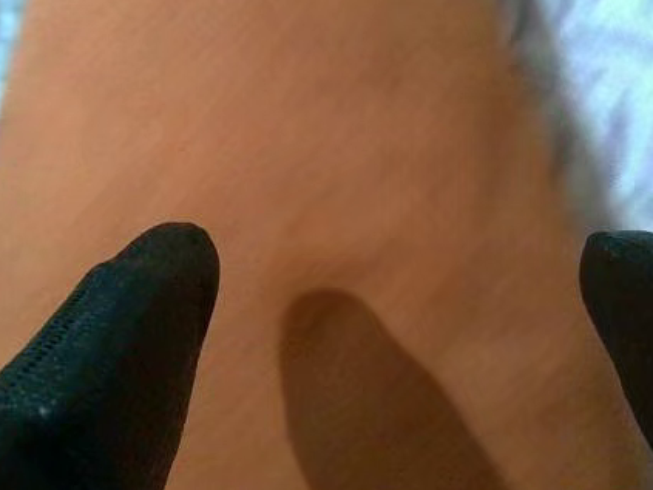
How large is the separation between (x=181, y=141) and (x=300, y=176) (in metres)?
0.03

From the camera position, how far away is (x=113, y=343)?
0.07m

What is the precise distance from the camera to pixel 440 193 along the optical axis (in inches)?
5.28

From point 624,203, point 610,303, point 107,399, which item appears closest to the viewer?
point 107,399

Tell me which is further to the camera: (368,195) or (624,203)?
(624,203)

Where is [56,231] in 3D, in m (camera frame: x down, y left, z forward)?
(-0.003, 0.056, 0.133)

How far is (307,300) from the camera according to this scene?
0.416 ft

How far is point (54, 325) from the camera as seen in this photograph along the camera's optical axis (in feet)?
0.24

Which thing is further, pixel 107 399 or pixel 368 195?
pixel 368 195

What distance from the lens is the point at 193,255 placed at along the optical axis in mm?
95

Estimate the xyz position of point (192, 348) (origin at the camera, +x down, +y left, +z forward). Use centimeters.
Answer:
(1.5, 2.0, 9.4)

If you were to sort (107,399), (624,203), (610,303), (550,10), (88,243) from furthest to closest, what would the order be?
(550,10), (624,203), (88,243), (610,303), (107,399)

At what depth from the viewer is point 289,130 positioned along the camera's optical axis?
5.51 inches

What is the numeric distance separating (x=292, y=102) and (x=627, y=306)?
85 millimetres

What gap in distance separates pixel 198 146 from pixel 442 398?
76mm

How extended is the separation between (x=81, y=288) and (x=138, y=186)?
0.06m

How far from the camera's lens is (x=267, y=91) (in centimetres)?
14.4

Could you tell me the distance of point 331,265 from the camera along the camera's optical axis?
0.13 metres

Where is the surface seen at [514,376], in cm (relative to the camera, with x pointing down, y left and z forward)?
(2.5, -3.5, 11.7)

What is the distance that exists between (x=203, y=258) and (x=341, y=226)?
39 millimetres

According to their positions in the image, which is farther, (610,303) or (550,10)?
(550,10)

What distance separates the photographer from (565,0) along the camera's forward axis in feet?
0.74
